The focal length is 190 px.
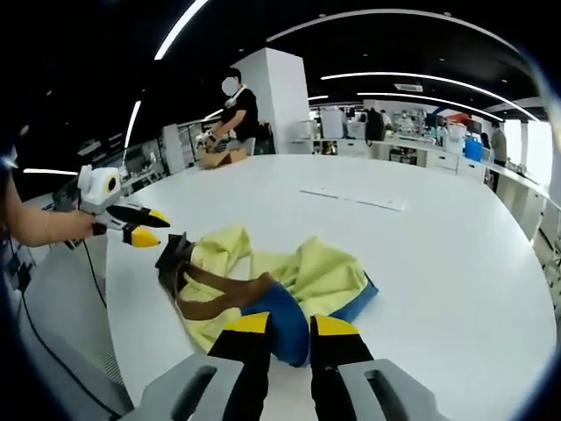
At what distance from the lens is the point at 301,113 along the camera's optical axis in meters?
2.928

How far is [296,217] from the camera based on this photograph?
0.398 m

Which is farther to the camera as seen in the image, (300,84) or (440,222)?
(300,84)

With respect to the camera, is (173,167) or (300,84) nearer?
(300,84)

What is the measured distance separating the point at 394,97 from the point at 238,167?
6.210 m

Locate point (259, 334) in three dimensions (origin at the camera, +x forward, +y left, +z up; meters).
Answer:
(0.078, 0.014, -0.052)

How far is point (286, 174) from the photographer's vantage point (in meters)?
0.729

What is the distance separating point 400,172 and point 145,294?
891 millimetres

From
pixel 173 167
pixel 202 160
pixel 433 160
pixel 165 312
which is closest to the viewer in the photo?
pixel 165 312

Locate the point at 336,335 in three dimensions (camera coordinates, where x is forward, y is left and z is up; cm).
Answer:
(7.8, -2.4, -5.3)

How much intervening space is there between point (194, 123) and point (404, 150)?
6476 mm

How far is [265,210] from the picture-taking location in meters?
0.451

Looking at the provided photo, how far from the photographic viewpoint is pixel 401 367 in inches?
4.39

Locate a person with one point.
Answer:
[238, 109]

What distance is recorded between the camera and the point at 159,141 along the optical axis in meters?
4.431

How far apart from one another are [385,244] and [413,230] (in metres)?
0.086

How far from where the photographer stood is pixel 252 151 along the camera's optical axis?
57.55 inches

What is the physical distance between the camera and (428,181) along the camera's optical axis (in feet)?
1.773
